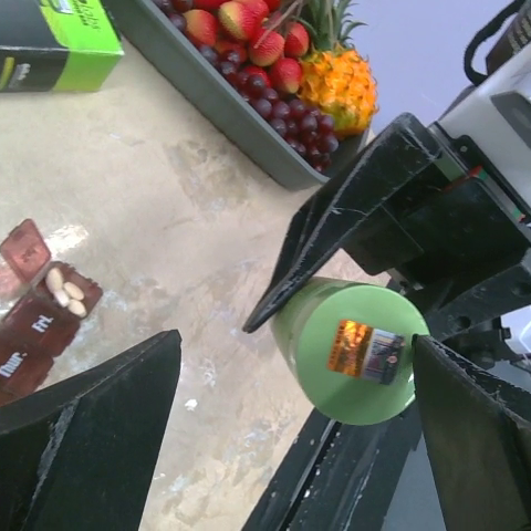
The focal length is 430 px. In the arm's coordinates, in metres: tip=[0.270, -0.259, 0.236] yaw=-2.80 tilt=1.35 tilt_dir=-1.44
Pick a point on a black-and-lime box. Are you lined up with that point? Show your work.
Black-and-lime box: at (17, 44)
Where the gripper would land if lowered straight down: (294, 340)
Gap right in the picture ≈ -0.102 m
Gap up in the picture ≈ 0.208 m
Picture right, in the arm's axes = (cos(yaw), sin(yaw)) = (cos(-2.80), sin(-2.80)) = (-0.942, -0.335)
Picture up, in the arm's axes = (-sin(yaw), cos(yaw)) = (0.335, -0.942)
Move = gap right × picture right + gap up × picture up = -0.102 × (-0.942, -0.335) + 0.208 × (0.335, -0.942) = (0.166, -0.162) m
Target = tip + move = (0.270, -0.259) + (0.166, -0.162) = (0.436, -0.421) m
Distance to move = √(0.166² + (-0.162)²) = 0.232 m
Lined up (within 0.02 m)? 0.232 ≥ 0.02, so no
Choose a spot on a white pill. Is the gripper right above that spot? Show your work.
White pill: at (73, 290)
Where the gripper would land if lowered straight down: (294, 340)
Gap right in the picture ≈ -0.026 m
Gap up in the picture ≈ 0.068 m
Picture right, in the arm's axes = (cos(yaw), sin(yaw)) = (cos(-2.80), sin(-2.80)) = (-0.942, -0.335)
Picture up, in the arm's axes = (-sin(yaw), cos(yaw)) = (0.335, -0.942)
Move = gap right × picture right + gap up × picture up = -0.026 × (-0.942, -0.335) + 0.068 × (0.335, -0.942) = (0.047, -0.055) m
Target = tip + move = (0.270, -0.259) + (0.047, -0.055) = (0.317, -0.314) m
Distance to move = √(0.047² + (-0.055)²) = 0.072 m
Lined up (within 0.02 m)? 0.072 ≥ 0.02, so no
